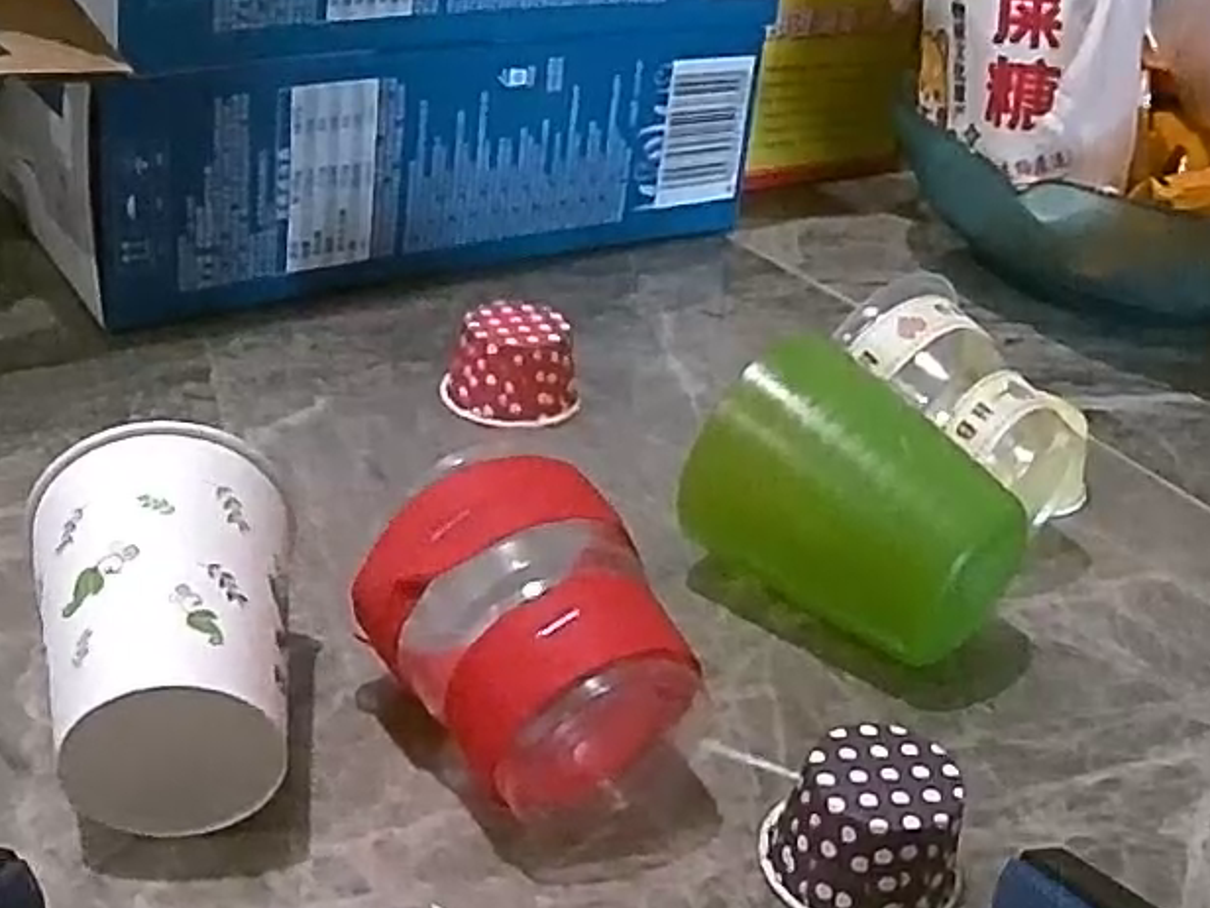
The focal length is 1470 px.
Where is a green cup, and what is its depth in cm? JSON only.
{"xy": [814, 476], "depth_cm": 39.7}
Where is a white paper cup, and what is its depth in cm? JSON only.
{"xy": [160, 521], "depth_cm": 33.5}
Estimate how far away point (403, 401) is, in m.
0.524
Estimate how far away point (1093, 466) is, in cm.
52.5
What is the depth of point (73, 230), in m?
0.550
